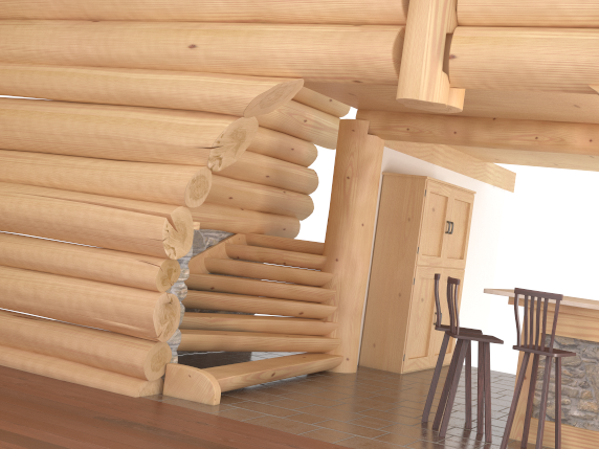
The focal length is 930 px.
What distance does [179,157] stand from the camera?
796cm

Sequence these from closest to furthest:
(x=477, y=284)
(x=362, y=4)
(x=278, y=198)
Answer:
(x=362, y=4) < (x=278, y=198) < (x=477, y=284)

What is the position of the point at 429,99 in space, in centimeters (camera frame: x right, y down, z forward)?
(94, -90, 667)

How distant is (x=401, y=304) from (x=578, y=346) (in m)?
3.60

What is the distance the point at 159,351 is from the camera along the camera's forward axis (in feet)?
26.1

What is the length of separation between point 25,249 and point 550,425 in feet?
16.1

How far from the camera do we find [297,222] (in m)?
12.2

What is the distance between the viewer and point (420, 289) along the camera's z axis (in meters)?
11.4

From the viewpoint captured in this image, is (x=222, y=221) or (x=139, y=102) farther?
(x=222, y=221)

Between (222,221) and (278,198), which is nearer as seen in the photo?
(222,221)

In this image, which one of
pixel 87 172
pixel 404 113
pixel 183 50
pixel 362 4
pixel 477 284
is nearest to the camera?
pixel 362 4

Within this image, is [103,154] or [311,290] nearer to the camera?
[103,154]

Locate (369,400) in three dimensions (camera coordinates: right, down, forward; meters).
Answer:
(0.68, 1.71, 8.99)

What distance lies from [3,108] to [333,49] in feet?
11.5

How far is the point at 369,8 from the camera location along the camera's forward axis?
23.2 ft

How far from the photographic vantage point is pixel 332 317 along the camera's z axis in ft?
34.8

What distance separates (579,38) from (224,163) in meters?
3.20

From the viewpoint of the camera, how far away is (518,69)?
21.1 ft

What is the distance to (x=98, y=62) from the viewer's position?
8366 mm

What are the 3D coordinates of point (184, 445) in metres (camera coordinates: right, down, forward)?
(-0.77, 1.50, 6.34)

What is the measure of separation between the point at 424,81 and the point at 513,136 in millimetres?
3437

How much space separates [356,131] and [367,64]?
364cm

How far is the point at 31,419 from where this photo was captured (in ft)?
21.6
